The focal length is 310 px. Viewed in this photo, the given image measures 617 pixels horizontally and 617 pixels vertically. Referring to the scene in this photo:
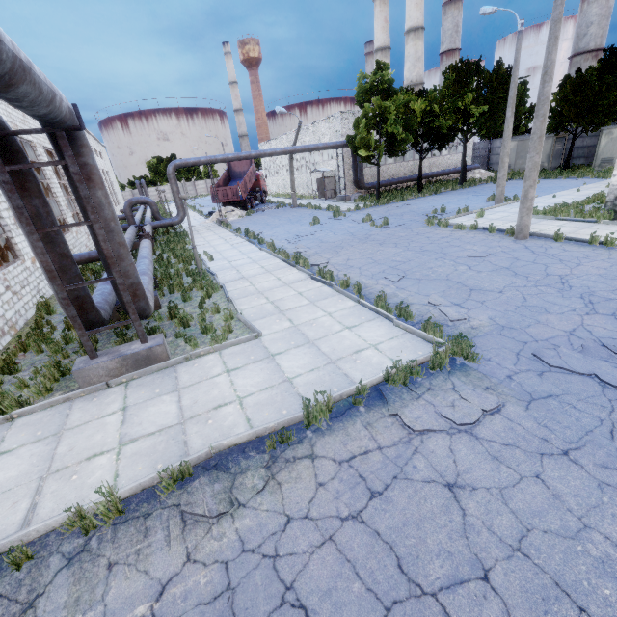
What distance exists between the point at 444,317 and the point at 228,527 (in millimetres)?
6178

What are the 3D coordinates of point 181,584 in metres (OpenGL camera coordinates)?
(-1.31, -2.85, -3.18)

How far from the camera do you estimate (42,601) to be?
126 inches

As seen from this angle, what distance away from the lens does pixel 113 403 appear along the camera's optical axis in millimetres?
6062

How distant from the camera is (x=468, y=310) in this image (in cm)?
761

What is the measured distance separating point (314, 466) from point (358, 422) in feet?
3.24

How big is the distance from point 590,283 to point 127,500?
36.3ft

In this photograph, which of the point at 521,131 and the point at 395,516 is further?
the point at 521,131

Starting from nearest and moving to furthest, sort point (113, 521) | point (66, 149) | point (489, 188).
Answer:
point (113, 521)
point (66, 149)
point (489, 188)

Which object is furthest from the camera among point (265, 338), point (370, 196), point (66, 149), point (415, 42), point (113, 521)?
point (415, 42)

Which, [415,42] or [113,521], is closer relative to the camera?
[113,521]

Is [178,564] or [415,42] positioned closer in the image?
[178,564]

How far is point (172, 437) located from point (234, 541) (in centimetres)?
216

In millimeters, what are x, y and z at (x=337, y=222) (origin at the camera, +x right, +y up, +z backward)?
(1996, 5856, -20938)

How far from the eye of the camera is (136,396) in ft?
20.2

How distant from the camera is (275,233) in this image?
20016 mm

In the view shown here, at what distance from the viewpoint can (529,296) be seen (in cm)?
788

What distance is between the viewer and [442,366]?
5.50 m

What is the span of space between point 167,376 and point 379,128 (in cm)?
2615

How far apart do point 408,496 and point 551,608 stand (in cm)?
142

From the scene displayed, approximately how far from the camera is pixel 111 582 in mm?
3277

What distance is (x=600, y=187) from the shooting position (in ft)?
66.5

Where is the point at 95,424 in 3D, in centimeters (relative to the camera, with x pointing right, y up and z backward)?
(-384, -210, -557)
